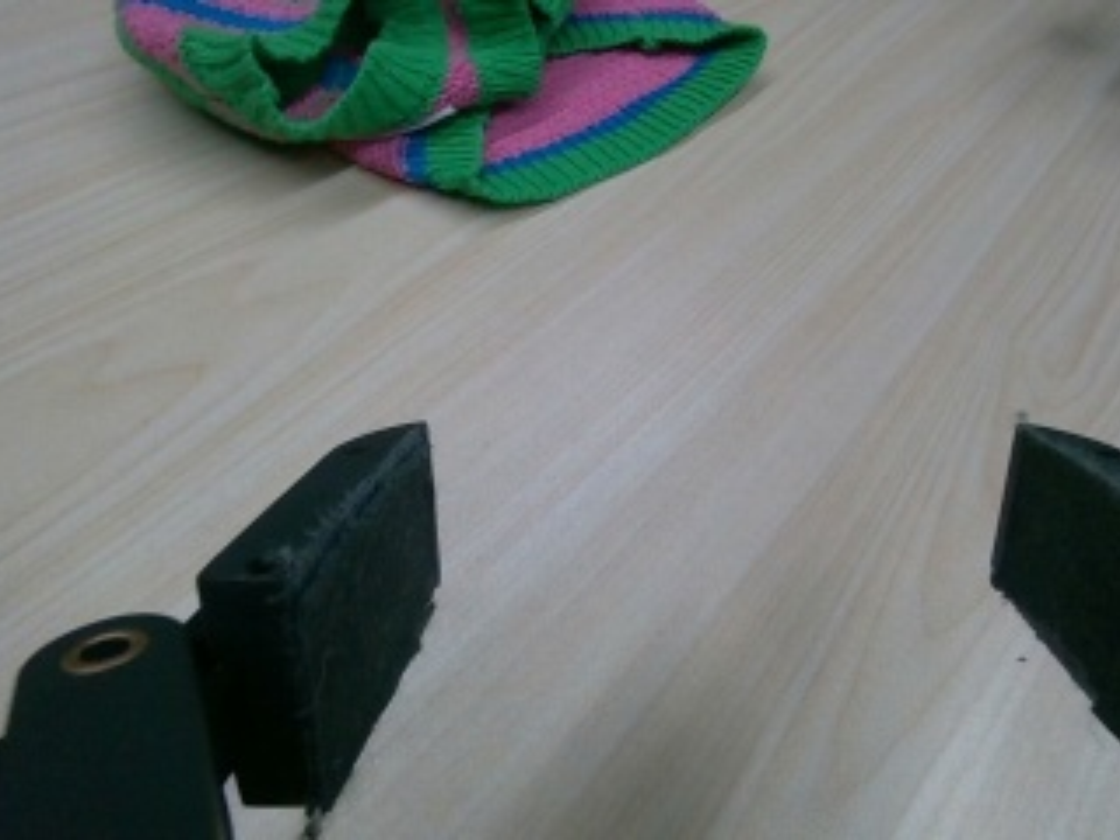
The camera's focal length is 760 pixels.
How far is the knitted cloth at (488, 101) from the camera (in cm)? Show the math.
Real size ≈ 17.4 cm
Edge pixels: (183, 101), (726, 101)
Size in the image = 726 - 183 = 543 px
Distance = focal length × real size / size in the image = 760 × 17.4 / 543 = 24.4 cm
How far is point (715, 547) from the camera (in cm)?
16.8
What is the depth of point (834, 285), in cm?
22.6
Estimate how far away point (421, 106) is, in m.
0.224
